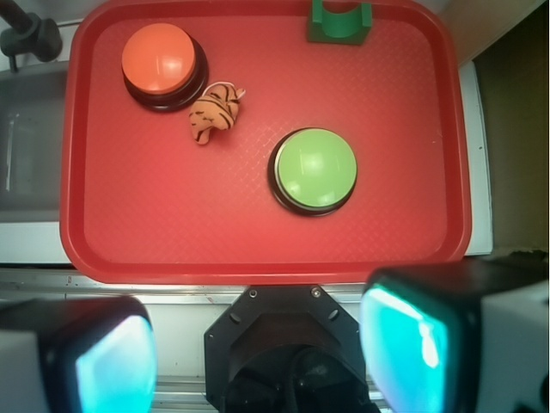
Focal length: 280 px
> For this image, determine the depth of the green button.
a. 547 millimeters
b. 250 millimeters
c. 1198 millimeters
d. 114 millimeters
b. 250 millimeters
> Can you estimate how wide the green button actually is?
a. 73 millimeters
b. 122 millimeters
a. 73 millimeters
